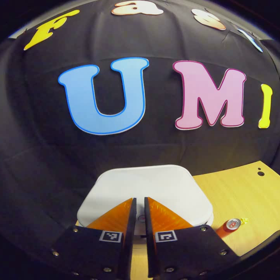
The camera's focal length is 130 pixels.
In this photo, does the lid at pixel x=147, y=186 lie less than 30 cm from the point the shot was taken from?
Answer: Yes
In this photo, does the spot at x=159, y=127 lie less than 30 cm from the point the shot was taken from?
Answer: No
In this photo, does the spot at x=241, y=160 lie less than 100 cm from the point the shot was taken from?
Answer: Yes
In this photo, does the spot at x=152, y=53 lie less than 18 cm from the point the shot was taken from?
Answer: No
